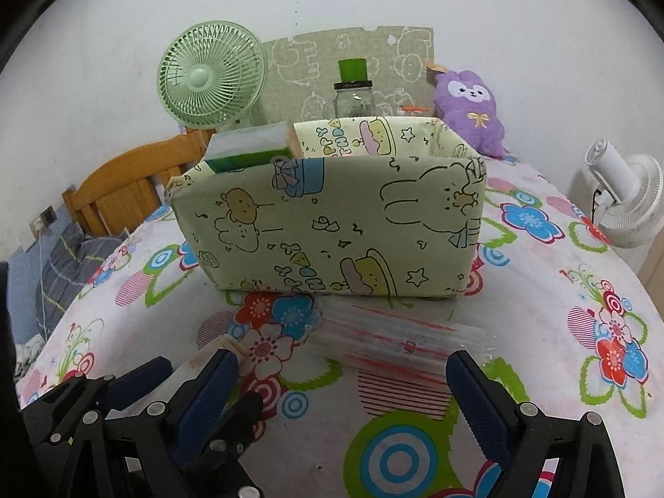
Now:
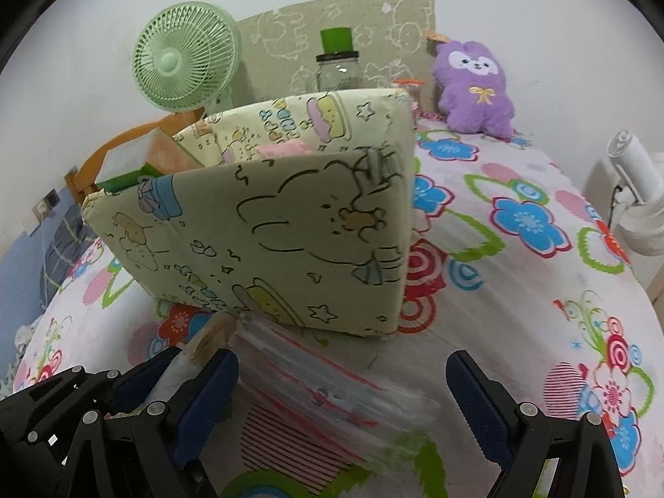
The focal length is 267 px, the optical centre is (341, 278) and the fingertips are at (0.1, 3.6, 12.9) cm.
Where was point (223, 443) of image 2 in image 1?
[342, 405]
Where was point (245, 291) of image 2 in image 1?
[353, 264]
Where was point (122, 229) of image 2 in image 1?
[226, 208]
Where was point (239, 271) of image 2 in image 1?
[356, 244]
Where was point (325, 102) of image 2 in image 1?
[375, 125]
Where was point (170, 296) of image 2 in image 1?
[251, 282]
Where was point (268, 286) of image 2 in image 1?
[380, 256]
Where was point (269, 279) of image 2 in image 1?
[382, 250]
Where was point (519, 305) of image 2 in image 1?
[537, 274]
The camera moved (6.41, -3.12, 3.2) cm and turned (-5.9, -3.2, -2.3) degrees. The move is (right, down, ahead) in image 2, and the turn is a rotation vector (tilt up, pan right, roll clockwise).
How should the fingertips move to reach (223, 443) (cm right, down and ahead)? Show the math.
Same point in image 1: (342, 405)
Lens distortion: too large to triangulate
Depth ≈ 10.5 cm
Right of the camera ≈ -5.9 cm
Down from the camera ≈ 8.2 cm
Offset = (right, down, depth) − fingertips = (-5.9, 8.2, 10.5) − (0.1, 3.6, 12.9) = (-6.0, 4.6, -2.4) cm
Between the fingers? no
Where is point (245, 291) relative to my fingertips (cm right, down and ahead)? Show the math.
Same point in image 1: (353, 264)
Lens distortion: small
Corrected for the turn = (353, 264) rotated by (5.9, 3.2, 2.3) degrees = (369, 237)
Shift in x = 369 − 245 = 124 px
Pixels from centre = 369 − 341 = 28 px
Depth = (focal length × move right − pixels from centre × move ahead) / shift = (267 × 6.41 − 28 × 3.2) / 124 = (1711.47 − 89.6) / 124 = 1621.87 / 124 = 13.1 cm
Right of the camera ≈ -5.0 cm
Down from the camera ≈ 0.7 cm
Offset = (right, down, depth) − fingertips = (-5.0, 0.7, 13.1) − (0.1, 3.6, 12.9) = (-5.1, -2.9, 0.2) cm
Between the fingers? no
